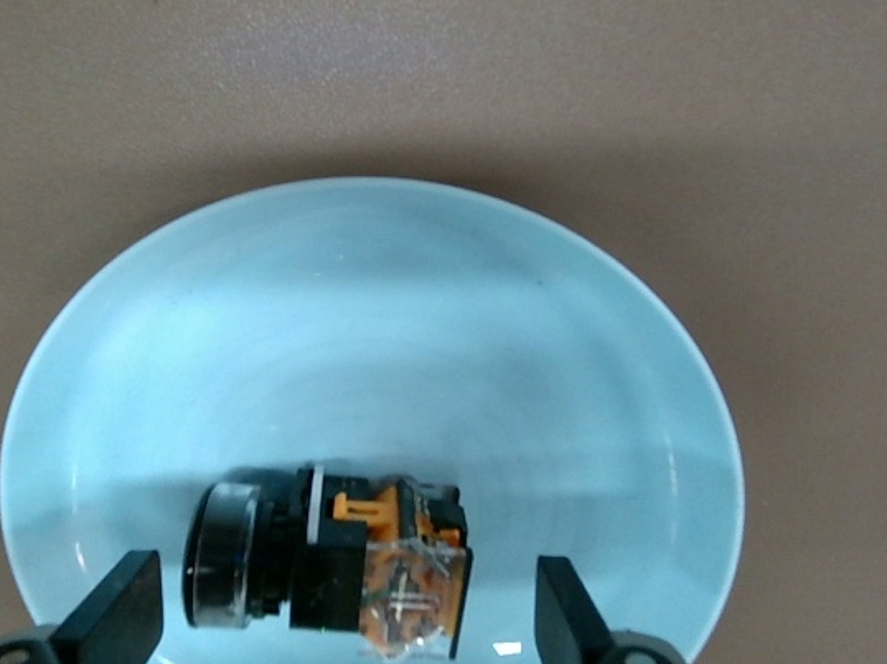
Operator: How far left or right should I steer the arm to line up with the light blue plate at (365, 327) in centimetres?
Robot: right by 0.3 cm
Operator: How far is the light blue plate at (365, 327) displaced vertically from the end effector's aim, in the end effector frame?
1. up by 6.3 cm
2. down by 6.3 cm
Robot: 1
